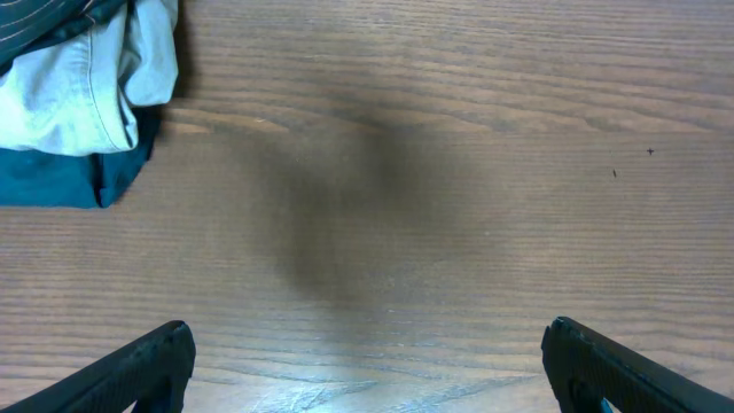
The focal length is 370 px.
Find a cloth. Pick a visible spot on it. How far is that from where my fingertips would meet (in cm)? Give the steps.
Where the fingertips would meet: at (366, 339), depth ≈ 9.5 cm
Cloth: at (75, 85), depth ≈ 22.2 cm
Forward = object depth - fingertip depth = 22.2 - 9.5 = 12.7 cm
Right of the fingertips ≈ -17.7 cm
Down from the fingertips ≈ -10.7 cm
Straight-line distance = sqrt(forward^2 + right^2 + down^2) = sqrt(12.7^2 + (-17.7)^2 + (-10.7)^2) = 24.3 cm
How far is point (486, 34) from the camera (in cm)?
31.9
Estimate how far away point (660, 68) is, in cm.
31.6
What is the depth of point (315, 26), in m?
0.316
